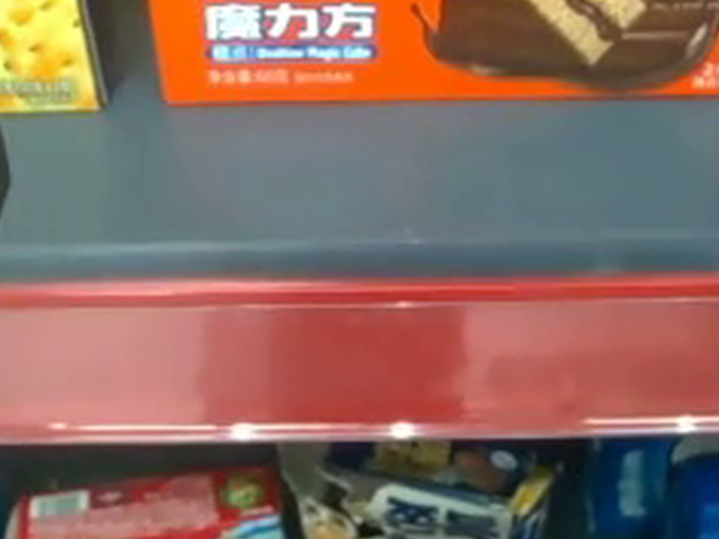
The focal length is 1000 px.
point column 659, row 357 distance from lens = 253 millimetres
point column 144, row 379 z distance from camera = 251 millimetres
point column 223, row 187 observed depth = 270 millimetres
closer to camera (point column 306, row 111 vs point column 409, row 290) = point column 409, row 290
estimated depth of point column 281, row 354 = 250 millimetres
lens-to-point column 455, row 269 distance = 254 millimetres
true distance point column 144, row 379 to point column 409, row 290 = 70 millimetres
